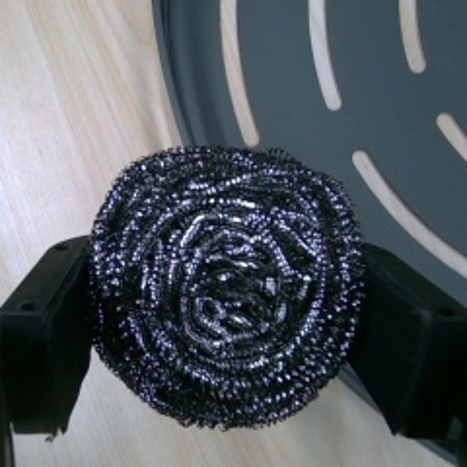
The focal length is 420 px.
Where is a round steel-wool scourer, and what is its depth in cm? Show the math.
Location: (226, 242)
Edges: (227, 150), (227, 427)
Apparent size = 427 - 150 = 277 px
Real size ~ 5.4 cm
Distance = focal length * real size / apparent size = 420 * 5.4 / 277 = 8.2 cm
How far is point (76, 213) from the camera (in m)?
0.198
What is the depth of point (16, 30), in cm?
20.2
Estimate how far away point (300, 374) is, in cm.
8.1
